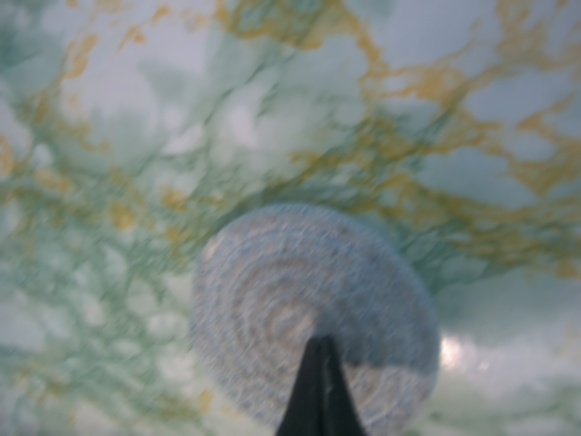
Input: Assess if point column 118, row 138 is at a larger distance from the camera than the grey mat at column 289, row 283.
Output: yes
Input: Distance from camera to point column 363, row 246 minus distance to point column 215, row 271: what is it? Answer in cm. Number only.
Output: -2.9
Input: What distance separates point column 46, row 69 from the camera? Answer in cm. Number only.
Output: 12.4
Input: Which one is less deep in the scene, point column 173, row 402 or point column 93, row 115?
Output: point column 93, row 115
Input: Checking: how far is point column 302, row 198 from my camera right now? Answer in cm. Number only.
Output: 9.1
